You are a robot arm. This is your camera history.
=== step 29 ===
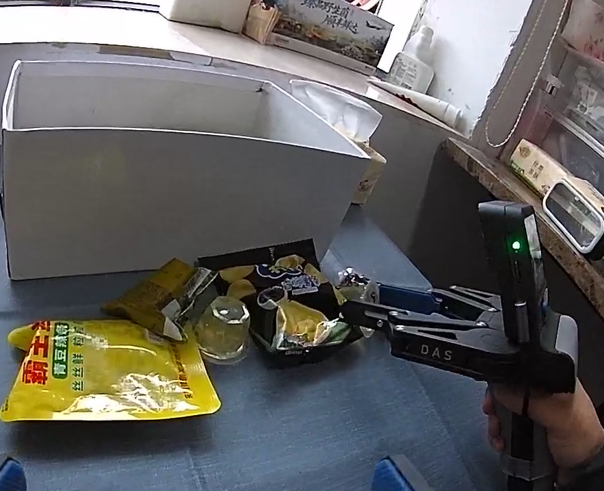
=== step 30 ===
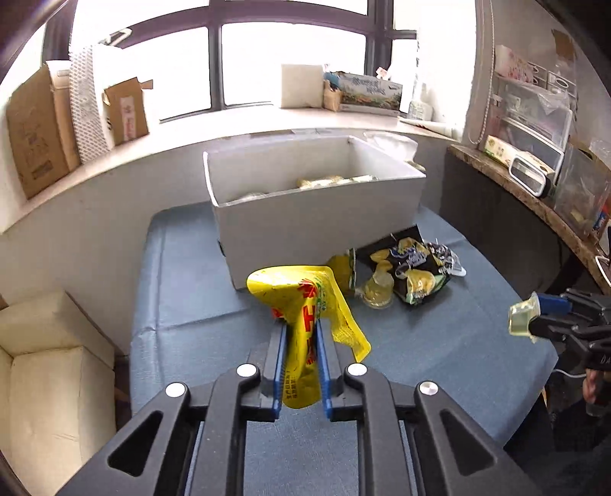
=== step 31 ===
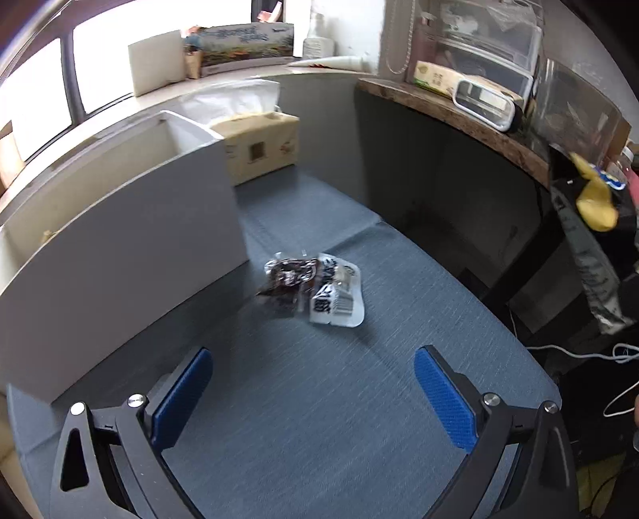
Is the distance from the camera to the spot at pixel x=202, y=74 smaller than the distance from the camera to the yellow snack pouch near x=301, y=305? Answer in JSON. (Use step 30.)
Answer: {"value": false}
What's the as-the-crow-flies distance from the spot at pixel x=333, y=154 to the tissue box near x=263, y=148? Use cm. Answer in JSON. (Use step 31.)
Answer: {"value_cm": 31.8}
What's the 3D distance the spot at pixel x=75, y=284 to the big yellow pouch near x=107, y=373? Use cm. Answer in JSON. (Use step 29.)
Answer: {"value_cm": 9.9}
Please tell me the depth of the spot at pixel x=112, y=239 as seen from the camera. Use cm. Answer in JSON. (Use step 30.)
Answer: {"value_cm": 41.2}
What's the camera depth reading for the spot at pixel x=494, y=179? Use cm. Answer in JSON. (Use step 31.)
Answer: {"value_cm": 79.0}
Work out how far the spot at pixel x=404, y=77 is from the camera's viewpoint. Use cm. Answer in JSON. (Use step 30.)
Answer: {"value_cm": 70.6}
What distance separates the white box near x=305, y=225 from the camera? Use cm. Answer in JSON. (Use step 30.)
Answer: {"value_cm": 26.2}
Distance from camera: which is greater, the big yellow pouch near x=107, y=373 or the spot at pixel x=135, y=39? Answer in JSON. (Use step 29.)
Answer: {"value": "spot at pixel x=135, y=39"}
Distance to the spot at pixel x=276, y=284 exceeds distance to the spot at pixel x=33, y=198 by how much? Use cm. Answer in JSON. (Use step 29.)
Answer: {"value_cm": 8.4}
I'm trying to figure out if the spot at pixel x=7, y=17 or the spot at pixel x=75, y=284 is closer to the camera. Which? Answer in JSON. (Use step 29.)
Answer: {"value": "spot at pixel x=75, y=284"}
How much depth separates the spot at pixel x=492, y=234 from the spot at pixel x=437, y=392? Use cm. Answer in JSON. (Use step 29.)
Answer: {"value_cm": 10.9}
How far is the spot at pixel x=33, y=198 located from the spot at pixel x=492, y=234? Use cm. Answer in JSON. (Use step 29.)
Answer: {"value_cm": 28.2}
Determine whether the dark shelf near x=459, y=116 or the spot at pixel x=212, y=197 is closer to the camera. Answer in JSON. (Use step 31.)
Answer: {"value": "spot at pixel x=212, y=197"}
